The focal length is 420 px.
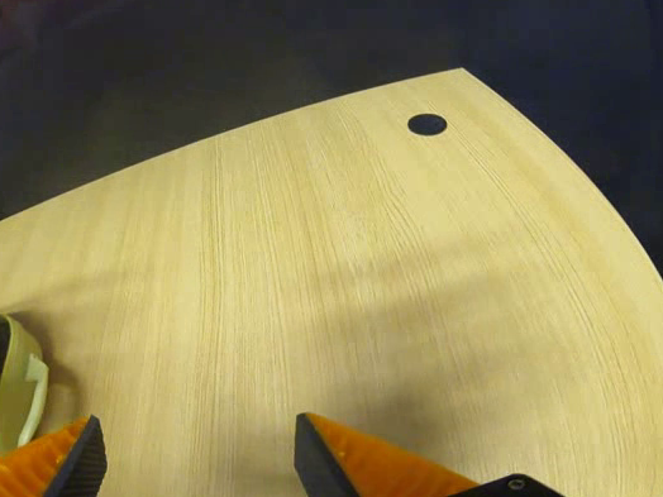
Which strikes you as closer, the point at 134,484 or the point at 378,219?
the point at 134,484

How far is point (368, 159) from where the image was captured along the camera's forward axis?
52.4cm

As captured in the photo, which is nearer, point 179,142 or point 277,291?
point 277,291

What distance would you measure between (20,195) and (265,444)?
0.67 meters

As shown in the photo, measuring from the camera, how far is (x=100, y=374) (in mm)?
379

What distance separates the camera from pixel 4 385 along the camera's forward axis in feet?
0.96

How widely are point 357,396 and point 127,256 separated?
0.37 m

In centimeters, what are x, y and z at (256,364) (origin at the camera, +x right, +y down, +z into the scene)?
(-6.6, 12.4, 36.4)

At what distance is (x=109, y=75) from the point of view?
45.5cm

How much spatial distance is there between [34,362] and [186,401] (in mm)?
193

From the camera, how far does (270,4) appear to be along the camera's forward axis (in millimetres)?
442

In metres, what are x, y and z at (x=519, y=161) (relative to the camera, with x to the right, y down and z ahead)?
(0.251, -0.120, 0.474)

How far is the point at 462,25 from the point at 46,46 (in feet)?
2.01

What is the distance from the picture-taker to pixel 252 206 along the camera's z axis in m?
0.51

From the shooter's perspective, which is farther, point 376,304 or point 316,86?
point 316,86

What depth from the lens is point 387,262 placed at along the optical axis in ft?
1.36

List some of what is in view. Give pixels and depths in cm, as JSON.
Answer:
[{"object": "wooden table", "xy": [362, 292], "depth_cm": 39.8}]

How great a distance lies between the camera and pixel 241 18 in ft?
1.47
